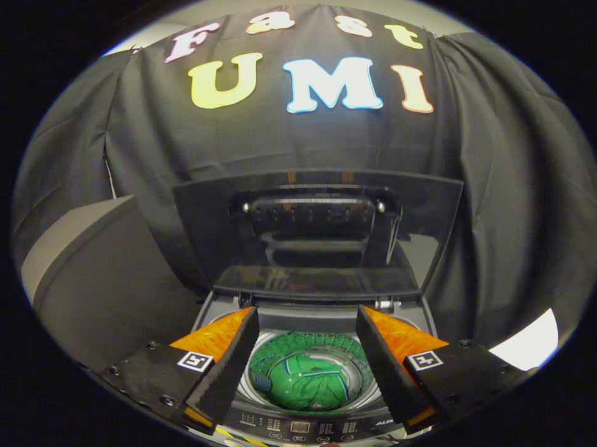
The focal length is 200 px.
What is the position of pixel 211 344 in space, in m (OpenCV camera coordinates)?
(-0.050, 0.075, 0.085)

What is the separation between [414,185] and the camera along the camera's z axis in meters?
0.197

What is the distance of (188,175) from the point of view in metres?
0.772

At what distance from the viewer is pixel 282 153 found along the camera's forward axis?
737mm

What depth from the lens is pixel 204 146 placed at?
2.376ft

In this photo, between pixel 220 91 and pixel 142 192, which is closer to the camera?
pixel 220 91

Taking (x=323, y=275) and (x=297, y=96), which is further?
(x=297, y=96)

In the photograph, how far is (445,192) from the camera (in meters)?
0.196

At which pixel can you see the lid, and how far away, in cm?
(318, 236), 25.5 cm

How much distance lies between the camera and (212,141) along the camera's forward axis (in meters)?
0.717

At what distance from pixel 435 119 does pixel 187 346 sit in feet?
3.381

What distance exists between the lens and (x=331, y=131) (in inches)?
26.93

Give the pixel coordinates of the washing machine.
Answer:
(311,372)

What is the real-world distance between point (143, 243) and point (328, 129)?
70.5cm

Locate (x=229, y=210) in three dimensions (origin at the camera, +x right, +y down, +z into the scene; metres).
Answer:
(-0.089, -0.019, 0.253)

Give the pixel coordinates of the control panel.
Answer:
(306, 427)

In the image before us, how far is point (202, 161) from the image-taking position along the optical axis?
750 millimetres

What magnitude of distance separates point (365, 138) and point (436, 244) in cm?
60.9

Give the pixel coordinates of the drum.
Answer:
(343, 366)

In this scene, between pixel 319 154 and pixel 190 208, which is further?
pixel 319 154

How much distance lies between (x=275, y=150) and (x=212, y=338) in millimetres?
756
